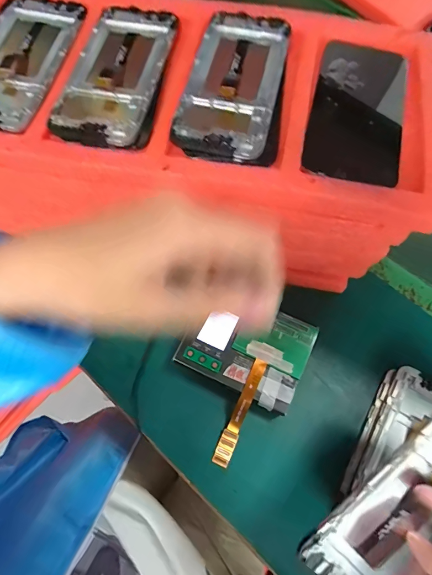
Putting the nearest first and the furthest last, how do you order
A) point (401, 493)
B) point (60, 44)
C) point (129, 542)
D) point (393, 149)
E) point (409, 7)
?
1. point (401, 493)
2. point (393, 149)
3. point (60, 44)
4. point (129, 542)
5. point (409, 7)

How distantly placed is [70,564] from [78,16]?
481 millimetres

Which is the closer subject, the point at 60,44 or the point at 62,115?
the point at 62,115

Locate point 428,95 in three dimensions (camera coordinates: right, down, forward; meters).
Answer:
(0.181, -0.163, 0.287)

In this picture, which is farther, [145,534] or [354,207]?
[145,534]

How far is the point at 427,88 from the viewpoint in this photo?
290mm

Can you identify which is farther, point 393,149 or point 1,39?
point 1,39

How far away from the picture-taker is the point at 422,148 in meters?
0.26

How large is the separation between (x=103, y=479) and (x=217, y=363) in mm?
191

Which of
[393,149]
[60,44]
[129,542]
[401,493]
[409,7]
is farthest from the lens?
[409,7]

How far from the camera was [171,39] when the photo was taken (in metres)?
0.31

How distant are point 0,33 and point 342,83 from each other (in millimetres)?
313

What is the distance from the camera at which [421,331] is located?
1.260 feet

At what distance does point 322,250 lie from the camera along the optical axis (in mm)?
319

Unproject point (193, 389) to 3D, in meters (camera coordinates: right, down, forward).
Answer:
(-0.024, 0.109, 0.362)

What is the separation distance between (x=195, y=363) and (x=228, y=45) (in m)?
0.30

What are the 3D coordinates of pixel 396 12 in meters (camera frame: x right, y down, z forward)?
(0.303, -0.461, 0.564)

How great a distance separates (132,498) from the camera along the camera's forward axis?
43.4 centimetres

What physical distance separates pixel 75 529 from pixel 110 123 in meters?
0.35

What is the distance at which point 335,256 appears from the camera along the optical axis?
1.075 ft

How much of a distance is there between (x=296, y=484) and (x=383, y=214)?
267 mm

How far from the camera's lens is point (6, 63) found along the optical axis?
0.957 ft

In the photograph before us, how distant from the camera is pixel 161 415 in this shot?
356mm
